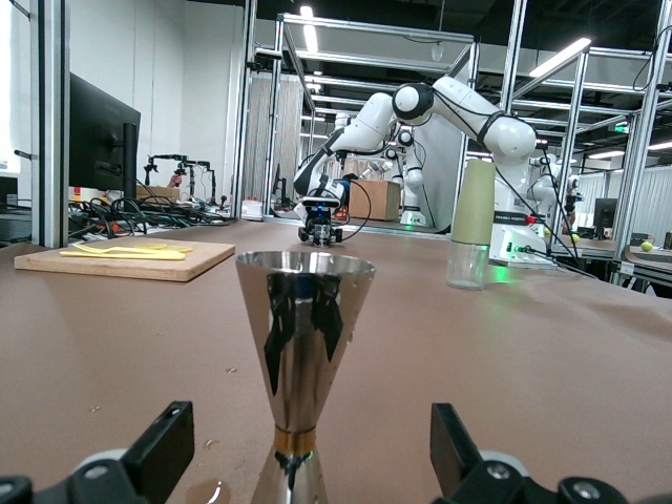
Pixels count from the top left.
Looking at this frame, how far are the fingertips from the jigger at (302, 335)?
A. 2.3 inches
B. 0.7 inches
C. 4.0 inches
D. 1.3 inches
A.

